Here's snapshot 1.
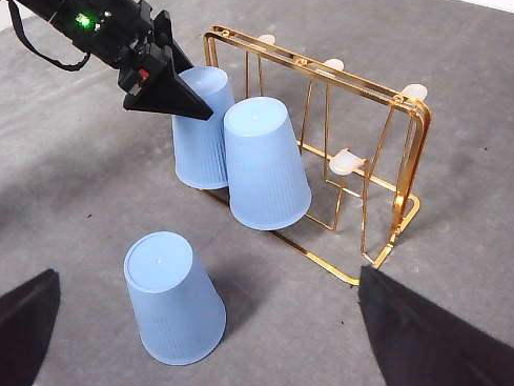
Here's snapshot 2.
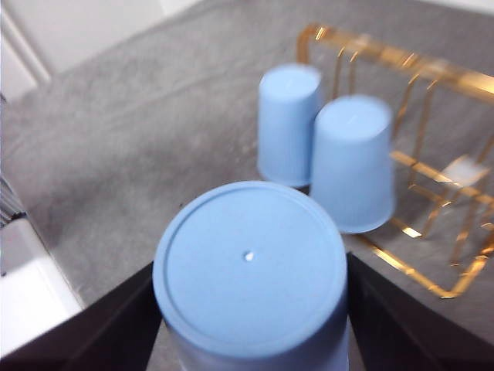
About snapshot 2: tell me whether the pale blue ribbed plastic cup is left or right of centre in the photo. Right.
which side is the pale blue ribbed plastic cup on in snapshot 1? Left.
